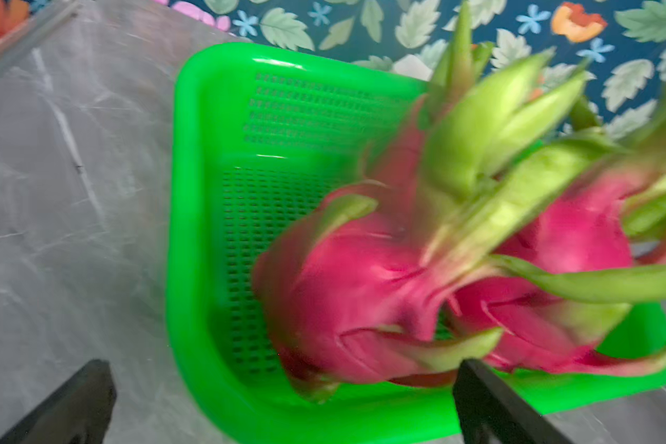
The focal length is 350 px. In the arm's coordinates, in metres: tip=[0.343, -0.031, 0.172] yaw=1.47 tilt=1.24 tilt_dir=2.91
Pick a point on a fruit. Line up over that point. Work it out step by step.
Fruit: pixel (349, 290)
Going straight down, the gripper lands at: (231, 427)
Offset right in the picture ≈ 0.048 m
Offset up in the picture ≈ 0.052 m
Picture right, in the arm's axes = (cos(yaw), sin(yaw)) = (cos(1.47), sin(1.47)) = (0.101, 0.995)
Picture up, in the arm's axes = (-sin(yaw), cos(yaw)) = (-0.995, 0.101)
Move = offset right * picture right + offset up * picture up = 0.048 * (0.101, 0.995) + 0.052 * (-0.995, 0.101) = (-0.047, 0.053) m
Target = tip + move = (0.343, -0.031) + (-0.047, 0.053) = (0.296, 0.022) m
Length of the move = sqrt((-0.047)^2 + 0.053^2) = 0.071 m
Lined up already (within 0.02 m)? 0.071 >= 0.02, so no
